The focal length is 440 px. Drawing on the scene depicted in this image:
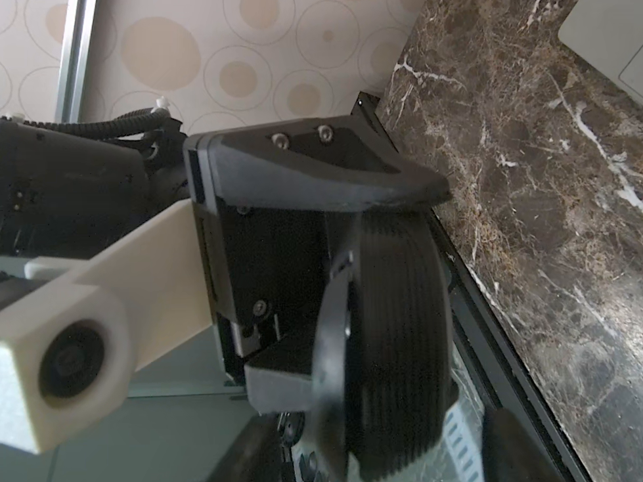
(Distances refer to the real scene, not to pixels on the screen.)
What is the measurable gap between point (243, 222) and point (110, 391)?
6.5cm

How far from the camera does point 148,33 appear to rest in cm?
62.9

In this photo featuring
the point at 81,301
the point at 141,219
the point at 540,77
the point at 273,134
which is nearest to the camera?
the point at 81,301

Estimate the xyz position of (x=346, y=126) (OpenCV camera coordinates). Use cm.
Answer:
(1.1, -4.4, 17.5)

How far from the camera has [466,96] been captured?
0.49 m

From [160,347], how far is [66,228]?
76mm

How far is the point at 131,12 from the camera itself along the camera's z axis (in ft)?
2.00

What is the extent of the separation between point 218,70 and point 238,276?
57.7cm

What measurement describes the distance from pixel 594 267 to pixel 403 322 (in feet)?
0.96

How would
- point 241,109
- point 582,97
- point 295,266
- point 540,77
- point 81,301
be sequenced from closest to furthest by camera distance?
point 81,301 → point 295,266 → point 582,97 → point 540,77 → point 241,109

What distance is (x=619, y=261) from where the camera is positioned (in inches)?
12.18

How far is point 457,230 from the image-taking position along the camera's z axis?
483 millimetres

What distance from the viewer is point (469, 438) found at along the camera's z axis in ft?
1.42

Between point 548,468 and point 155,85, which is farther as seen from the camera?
point 155,85

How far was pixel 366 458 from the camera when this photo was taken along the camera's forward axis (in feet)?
0.36

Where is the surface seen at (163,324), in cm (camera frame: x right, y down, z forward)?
(-5.7, 2.7, 17.9)

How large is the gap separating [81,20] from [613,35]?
61.8cm

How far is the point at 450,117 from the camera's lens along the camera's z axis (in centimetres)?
51.1

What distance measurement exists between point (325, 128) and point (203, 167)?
4.8 centimetres

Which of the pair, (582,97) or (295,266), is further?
(582,97)

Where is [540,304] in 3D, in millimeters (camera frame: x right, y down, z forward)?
(193, 51, 372)

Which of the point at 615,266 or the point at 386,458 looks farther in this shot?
the point at 615,266

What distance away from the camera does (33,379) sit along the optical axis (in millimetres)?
124
